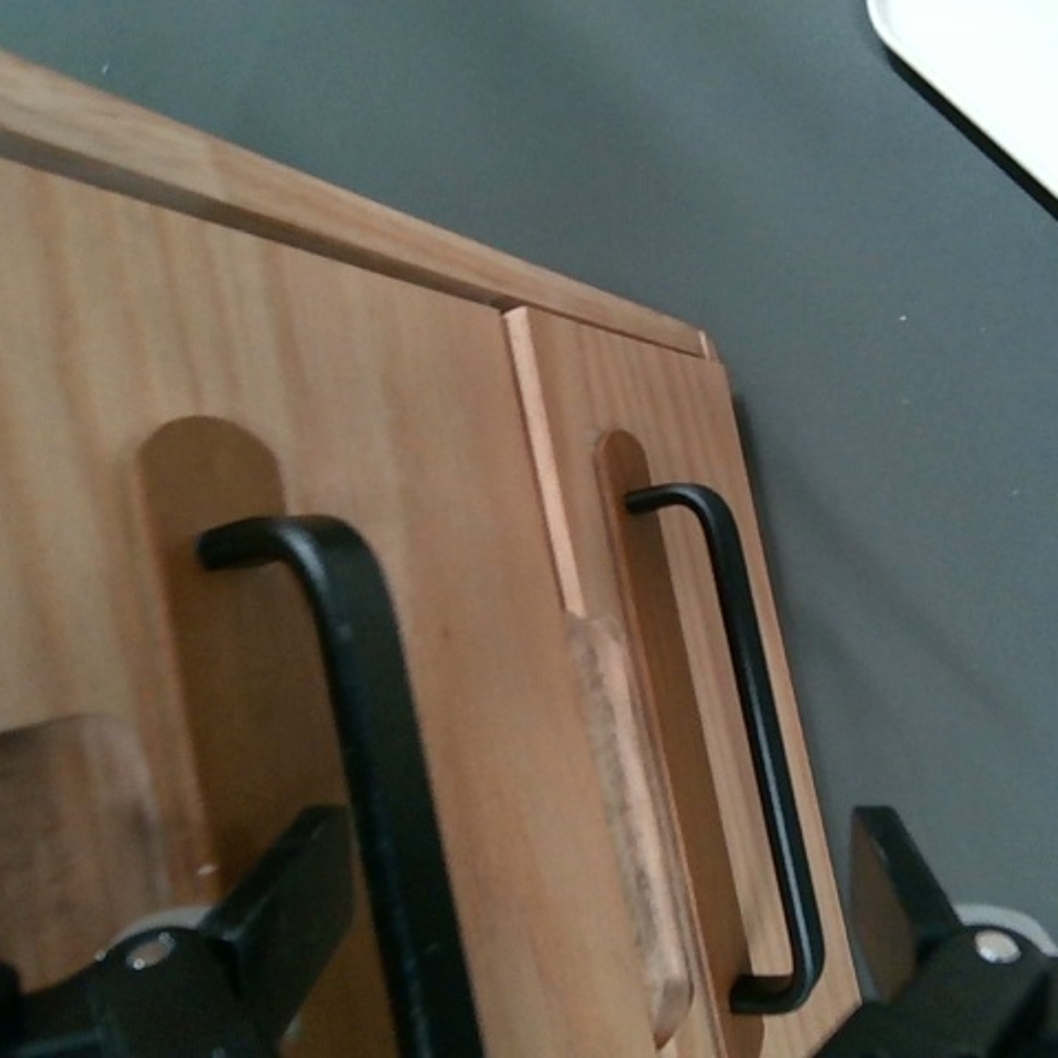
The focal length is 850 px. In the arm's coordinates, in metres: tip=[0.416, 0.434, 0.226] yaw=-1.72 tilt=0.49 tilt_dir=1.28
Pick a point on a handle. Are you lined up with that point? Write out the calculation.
Handle: pixel (754, 992)
Where the gripper would land: (886, 619)
Offset right in the picture ≈ -0.012 m
Offset up in the picture ≈ -0.100 m
Picture right, in the arm's axes = (cos(yaw), sin(yaw)) = (cos(-1.72), sin(-1.72)) = (-0.149, -0.989)
Picture up, in the arm's axes = (-sin(yaw), cos(yaw)) = (0.989, -0.149)
Move = offset right · picture right + offset up · picture up = -0.012 · (-0.149, -0.989) + (-0.100) · (0.989, -0.149) = (-0.097, 0.027) m
New position = tip + move = (0.416, 0.434) + (-0.097, 0.027) = (0.319, 0.461) m
Length of the move = √((-0.097)² + 0.027²) = 0.101 m
Lined up (within 0.02 m)? 0.101 ≥ 0.02, so no
